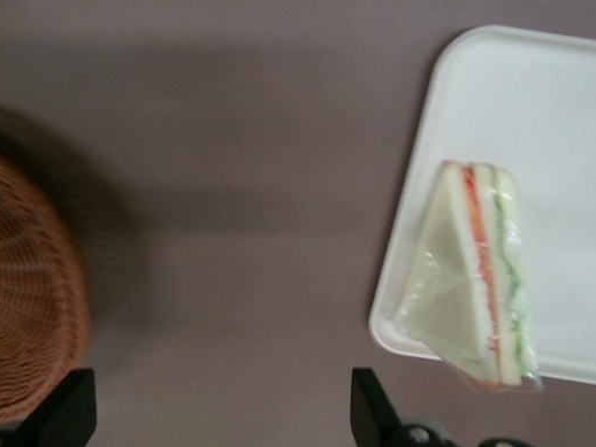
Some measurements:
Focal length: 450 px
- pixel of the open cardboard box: not in the image
- sandwich in frame: YES
